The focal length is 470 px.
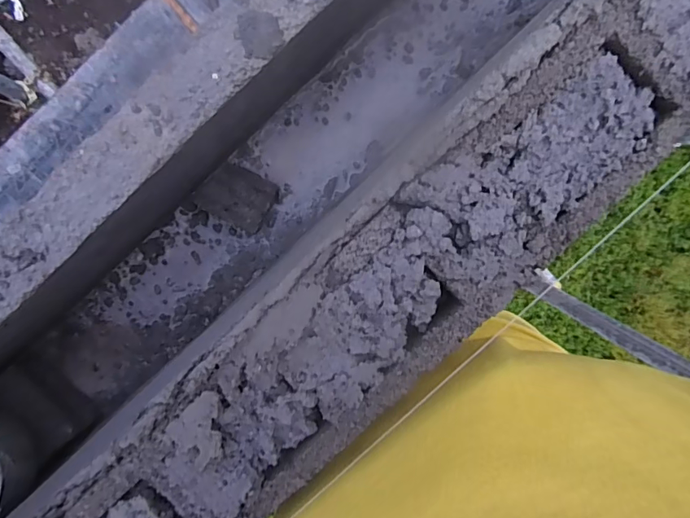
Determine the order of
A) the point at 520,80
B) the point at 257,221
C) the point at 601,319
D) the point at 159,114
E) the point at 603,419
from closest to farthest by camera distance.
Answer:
the point at 603,419 → the point at 520,80 → the point at 159,114 → the point at 257,221 → the point at 601,319

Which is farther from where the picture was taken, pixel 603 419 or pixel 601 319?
pixel 601 319

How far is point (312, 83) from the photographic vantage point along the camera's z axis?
3.042ft

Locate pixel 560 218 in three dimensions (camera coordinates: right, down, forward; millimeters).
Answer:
(131, -25, 290)

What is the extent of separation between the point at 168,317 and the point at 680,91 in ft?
3.09

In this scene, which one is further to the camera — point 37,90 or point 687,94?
point 37,90

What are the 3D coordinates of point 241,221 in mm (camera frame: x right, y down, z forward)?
(-205, -75, 921)

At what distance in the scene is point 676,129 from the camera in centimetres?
28.3

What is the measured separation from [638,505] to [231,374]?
216mm

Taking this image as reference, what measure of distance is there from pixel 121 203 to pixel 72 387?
0.57 metres

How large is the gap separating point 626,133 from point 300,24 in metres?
0.49

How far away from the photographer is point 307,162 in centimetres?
96.5

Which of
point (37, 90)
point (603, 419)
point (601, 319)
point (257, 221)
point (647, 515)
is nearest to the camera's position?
point (647, 515)

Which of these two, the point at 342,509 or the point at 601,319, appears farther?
the point at 601,319

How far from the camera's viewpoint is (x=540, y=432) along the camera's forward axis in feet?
0.80

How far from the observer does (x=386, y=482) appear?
0.902 ft

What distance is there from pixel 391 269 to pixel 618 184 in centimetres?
14.7

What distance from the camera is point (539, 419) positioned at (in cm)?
25.2

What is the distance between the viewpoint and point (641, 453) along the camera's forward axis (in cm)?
21.1

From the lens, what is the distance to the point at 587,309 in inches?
46.09

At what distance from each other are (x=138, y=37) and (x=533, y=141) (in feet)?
4.38

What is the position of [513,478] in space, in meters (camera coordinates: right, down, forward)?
(0.079, 0.103, 0.223)

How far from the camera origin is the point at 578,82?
11.28 inches
